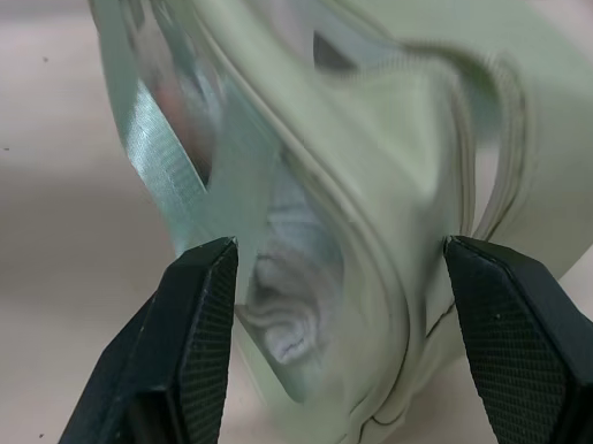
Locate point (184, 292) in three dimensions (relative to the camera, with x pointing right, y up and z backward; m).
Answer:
(-0.018, -0.011, -0.074)

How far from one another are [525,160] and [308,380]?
0.09 metres

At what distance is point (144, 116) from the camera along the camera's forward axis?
0.635ft

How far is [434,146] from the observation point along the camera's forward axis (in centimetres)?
9.3

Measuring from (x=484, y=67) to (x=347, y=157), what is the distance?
0.04m

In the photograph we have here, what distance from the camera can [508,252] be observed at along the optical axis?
0.08 meters

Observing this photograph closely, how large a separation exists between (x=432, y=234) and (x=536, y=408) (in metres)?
0.04

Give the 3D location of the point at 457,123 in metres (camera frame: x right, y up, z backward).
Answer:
(0.035, 0.021, -0.097)

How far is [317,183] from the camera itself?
0.295ft

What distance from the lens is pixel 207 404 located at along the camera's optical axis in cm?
7.3

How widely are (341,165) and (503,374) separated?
0.151 ft

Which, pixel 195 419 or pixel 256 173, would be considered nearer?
pixel 195 419

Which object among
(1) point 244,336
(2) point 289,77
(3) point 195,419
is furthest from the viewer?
(1) point 244,336

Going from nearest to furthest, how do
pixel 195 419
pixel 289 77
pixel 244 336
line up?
pixel 195 419
pixel 289 77
pixel 244 336

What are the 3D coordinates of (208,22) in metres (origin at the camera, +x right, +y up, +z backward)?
(-0.021, 0.048, -0.107)

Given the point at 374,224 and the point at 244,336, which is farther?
the point at 244,336

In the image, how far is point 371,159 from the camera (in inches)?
3.53

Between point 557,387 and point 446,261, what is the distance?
0.119 ft

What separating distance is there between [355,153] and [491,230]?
43 mm

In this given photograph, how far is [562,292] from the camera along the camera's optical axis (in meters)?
0.07

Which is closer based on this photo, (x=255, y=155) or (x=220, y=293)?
(x=220, y=293)

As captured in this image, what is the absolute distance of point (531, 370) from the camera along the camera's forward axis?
6.7cm

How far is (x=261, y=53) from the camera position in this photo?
10.1 cm
